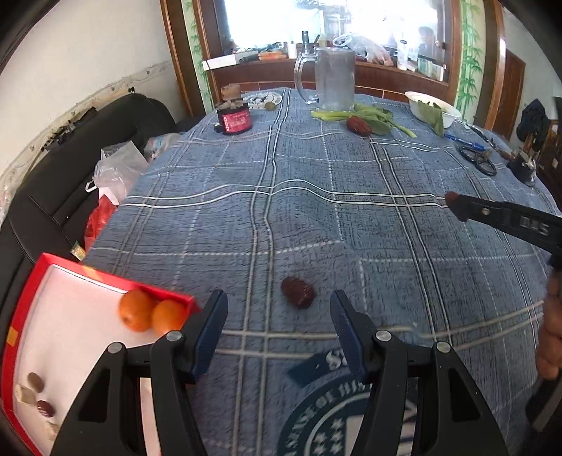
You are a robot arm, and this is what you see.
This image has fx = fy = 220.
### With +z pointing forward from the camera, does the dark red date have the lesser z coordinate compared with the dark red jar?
yes

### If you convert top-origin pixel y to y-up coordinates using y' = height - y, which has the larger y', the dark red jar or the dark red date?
the dark red jar

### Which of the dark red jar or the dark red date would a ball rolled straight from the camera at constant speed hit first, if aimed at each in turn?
the dark red date

